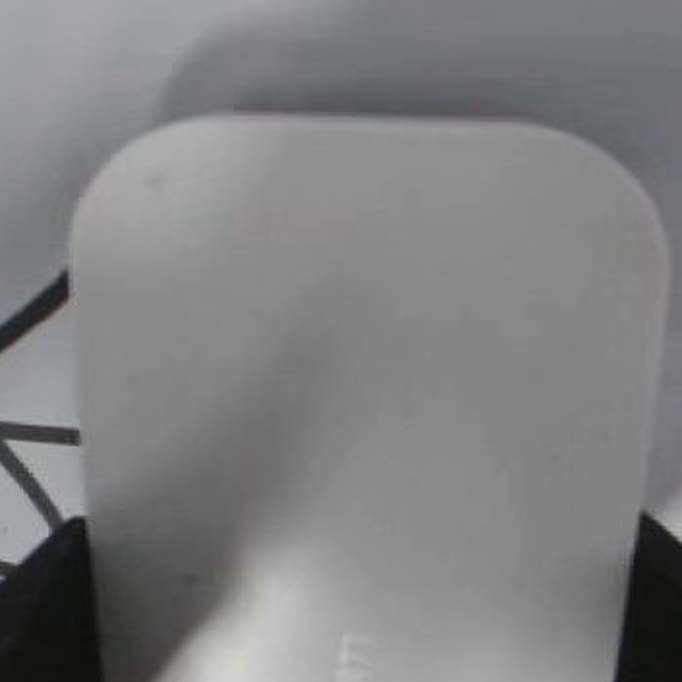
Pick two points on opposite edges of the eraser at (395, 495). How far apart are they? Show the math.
Actual size ≈ 6.1 cm
Endpoints: (87, 495), (640, 495)
Size in the image = 640 - 87 = 553 px
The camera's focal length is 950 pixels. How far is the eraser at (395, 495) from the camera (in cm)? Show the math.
Depth = focal length × actual size / size in the image = 950 × 6.1 / 553 = 10.5 cm
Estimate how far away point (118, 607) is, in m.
0.110
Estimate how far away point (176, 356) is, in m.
0.101
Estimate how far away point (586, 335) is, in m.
0.099
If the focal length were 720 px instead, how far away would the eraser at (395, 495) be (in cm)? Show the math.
Depth = focal length × actual size / size in the image = 720 × 6.1 / 553 = 7.9 cm
